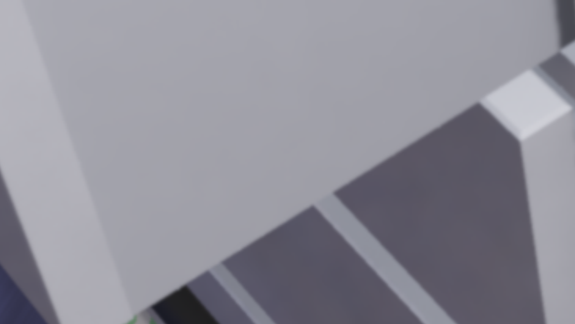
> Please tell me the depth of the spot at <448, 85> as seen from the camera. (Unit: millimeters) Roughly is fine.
445 millimeters or so.
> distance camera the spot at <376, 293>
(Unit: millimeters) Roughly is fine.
The camera is 603 millimeters from the spot at <376, 293>.
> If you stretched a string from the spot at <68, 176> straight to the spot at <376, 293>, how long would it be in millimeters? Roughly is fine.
Close to 212 millimeters.
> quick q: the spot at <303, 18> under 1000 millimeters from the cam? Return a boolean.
True
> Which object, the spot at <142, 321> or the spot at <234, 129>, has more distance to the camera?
That would be the spot at <142, 321>.
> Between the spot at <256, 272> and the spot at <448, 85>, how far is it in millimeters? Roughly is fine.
Straight line: 259 millimeters.
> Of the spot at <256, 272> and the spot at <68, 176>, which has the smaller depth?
The spot at <68, 176> sits closer.
